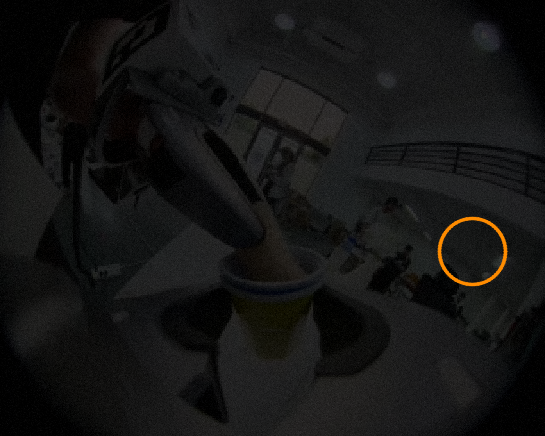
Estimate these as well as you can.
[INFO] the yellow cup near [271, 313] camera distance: 0.2 ft
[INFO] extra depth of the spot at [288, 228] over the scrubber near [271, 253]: 10.4 ft
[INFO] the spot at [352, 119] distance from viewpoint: 11.0 ft
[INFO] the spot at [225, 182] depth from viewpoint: 0.2 ft
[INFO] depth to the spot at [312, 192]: 13.8 ft
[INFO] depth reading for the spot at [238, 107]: 11.5 ft
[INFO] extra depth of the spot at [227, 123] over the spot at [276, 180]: 5.3 ft
